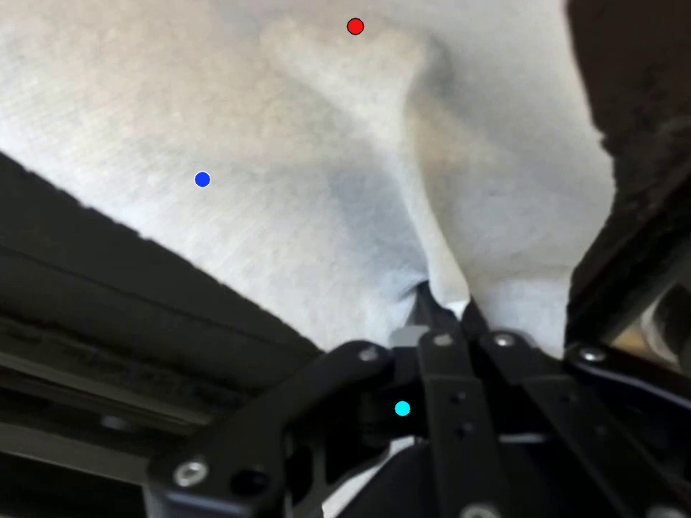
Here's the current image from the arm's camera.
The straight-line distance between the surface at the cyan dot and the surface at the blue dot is 8.0 cm.
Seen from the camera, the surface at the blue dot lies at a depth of 14.4 cm.
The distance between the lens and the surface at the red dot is 12.7 cm.
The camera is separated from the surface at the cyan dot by 12.4 cm.
